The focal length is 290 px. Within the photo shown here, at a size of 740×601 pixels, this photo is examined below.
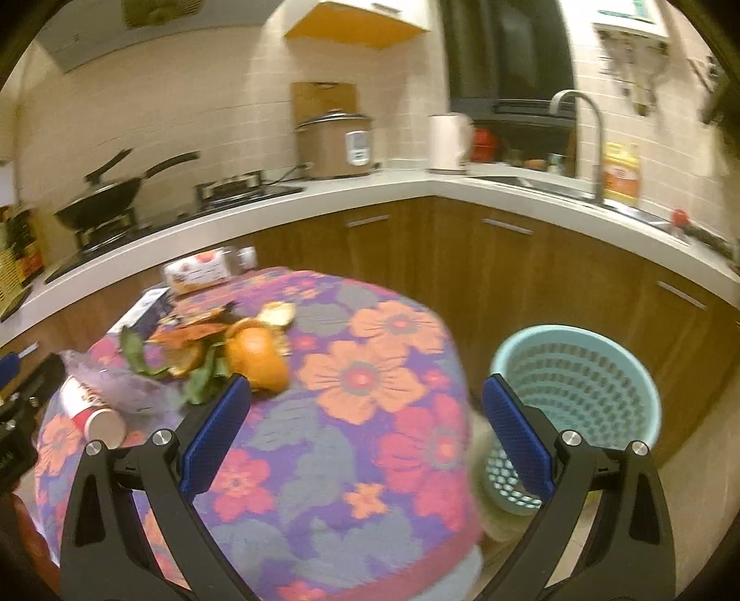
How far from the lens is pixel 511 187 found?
664mm

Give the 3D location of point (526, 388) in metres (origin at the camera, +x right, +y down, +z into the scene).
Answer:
(0.277, 0.154, 0.430)

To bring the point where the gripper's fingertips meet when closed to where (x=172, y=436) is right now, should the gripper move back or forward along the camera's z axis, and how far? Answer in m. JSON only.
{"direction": "back", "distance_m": 0.068}

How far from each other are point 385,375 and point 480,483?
351mm

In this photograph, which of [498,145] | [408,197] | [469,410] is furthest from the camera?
[498,145]

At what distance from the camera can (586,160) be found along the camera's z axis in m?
0.781

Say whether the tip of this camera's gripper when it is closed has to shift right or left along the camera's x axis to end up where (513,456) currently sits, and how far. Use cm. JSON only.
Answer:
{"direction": "right", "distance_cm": 4.8}

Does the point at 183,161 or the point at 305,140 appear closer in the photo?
the point at 183,161

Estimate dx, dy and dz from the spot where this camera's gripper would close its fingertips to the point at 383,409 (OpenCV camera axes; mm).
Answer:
(11, 57, 103)

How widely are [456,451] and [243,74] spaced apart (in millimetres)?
1302

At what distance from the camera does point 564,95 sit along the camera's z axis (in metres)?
0.554

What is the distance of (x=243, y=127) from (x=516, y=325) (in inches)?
47.30

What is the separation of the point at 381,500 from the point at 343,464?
0.041 m

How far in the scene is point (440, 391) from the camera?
243mm

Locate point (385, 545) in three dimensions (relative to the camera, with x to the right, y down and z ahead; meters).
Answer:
(0.011, 0.157, 0.132)

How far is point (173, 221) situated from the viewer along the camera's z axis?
509 millimetres

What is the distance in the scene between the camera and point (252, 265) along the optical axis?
1.622 feet

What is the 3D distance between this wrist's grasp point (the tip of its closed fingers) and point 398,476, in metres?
0.104

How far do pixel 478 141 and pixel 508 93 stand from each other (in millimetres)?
315

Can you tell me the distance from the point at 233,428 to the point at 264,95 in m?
1.235

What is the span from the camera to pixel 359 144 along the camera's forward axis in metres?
0.861

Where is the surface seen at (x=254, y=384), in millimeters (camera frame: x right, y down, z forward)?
(-104, 77, 236)

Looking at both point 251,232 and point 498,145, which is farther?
point 498,145

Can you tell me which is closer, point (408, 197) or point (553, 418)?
point (553, 418)

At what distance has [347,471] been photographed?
183 mm

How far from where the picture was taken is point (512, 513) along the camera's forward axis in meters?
0.345

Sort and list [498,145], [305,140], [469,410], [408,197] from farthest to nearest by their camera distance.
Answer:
[498,145] > [305,140] > [408,197] > [469,410]
